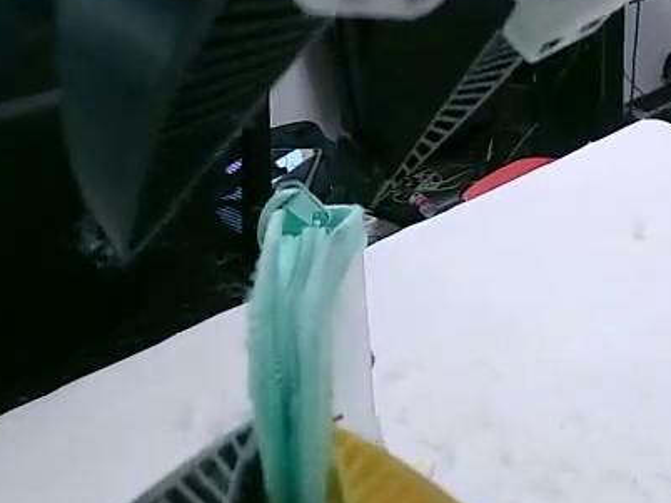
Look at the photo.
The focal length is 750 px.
Question: Ranking point 406,420 and point 414,281 by distance from the camera, which comes out farther?
Answer: Point 414,281

Question: What's the camera's distance to point 573,303?
Answer: 18.6 in

Question: Camera distance of point 539,430?
Answer: 15.3 in

Question: Is the camera closer to point 55,480 than to point 182,358? (Y/N)
Answer: Y

Question: Along the viewing direction, how far away is point 514,353?
Answer: 17.4 in

